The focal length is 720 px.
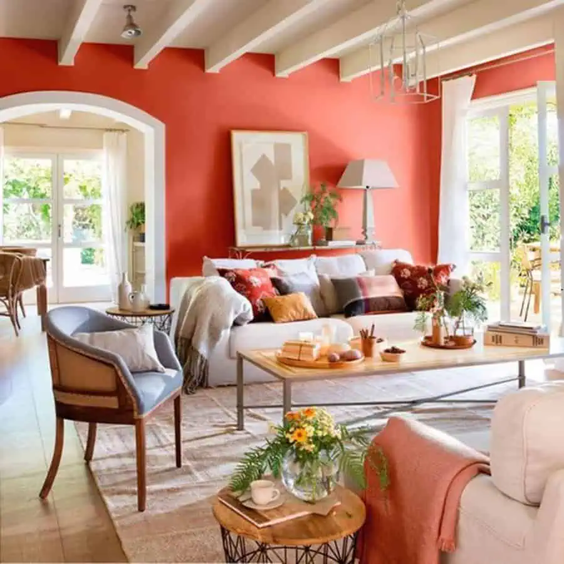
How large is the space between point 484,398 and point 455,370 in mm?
887

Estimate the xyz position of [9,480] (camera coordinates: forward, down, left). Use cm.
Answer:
(334, 92, 126)

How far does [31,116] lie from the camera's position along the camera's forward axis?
1002cm

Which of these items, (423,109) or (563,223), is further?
(423,109)

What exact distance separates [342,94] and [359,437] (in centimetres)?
590

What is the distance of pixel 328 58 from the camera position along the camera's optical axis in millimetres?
7344

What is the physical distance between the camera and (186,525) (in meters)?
2.80

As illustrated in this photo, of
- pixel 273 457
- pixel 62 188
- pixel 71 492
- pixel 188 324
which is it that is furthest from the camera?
pixel 62 188

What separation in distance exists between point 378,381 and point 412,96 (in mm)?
3894

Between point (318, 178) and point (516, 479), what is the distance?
6.00 metres

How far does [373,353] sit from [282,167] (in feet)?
11.9

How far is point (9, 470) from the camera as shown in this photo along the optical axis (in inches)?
137

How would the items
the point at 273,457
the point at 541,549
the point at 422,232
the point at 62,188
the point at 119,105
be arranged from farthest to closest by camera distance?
the point at 62,188 > the point at 422,232 > the point at 119,105 > the point at 273,457 > the point at 541,549

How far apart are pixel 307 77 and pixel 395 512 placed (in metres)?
5.99

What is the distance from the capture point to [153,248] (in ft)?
22.5

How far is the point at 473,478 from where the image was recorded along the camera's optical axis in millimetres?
1726

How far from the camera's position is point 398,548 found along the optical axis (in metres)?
1.90

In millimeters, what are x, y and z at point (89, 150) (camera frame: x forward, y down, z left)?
(10648, -1942, 2837)

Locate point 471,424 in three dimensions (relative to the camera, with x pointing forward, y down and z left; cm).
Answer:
(411, 81, -108)

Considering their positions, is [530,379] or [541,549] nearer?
[541,549]

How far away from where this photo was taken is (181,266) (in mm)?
6941

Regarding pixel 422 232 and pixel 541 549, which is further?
pixel 422 232

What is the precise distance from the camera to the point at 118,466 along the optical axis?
349cm
